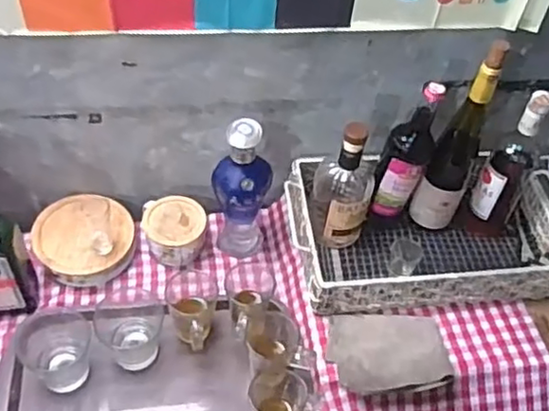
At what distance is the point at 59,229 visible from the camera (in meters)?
0.980

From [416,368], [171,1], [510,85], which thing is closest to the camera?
[171,1]

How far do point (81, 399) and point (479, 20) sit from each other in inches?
30.40

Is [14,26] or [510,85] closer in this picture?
[14,26]

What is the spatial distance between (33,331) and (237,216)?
1.124ft

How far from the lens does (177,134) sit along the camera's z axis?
96.6 centimetres

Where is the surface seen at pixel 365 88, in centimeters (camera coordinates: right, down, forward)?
(13.7, -17.6, 93.8)

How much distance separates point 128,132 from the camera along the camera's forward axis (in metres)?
0.952

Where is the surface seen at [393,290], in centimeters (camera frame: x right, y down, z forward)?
(17.7, 12.6, 92.3)

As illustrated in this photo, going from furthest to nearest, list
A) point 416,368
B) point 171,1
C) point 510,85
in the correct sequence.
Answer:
point 510,85
point 416,368
point 171,1

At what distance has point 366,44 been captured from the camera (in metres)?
0.880

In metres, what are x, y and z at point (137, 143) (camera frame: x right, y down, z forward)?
(-0.213, -0.096, 0.973)

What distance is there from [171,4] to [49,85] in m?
0.211

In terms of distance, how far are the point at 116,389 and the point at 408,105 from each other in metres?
0.612

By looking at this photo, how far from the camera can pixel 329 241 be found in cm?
100.3

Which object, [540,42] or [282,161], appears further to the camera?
[282,161]

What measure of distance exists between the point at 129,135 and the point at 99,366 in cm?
34.4

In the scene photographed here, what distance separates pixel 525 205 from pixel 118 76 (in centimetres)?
68.0

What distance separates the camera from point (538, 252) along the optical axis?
3.312 ft

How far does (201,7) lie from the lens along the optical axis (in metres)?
0.800

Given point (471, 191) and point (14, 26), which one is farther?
point (471, 191)

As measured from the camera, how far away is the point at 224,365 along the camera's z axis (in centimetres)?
91.5

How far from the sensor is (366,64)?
90.3cm
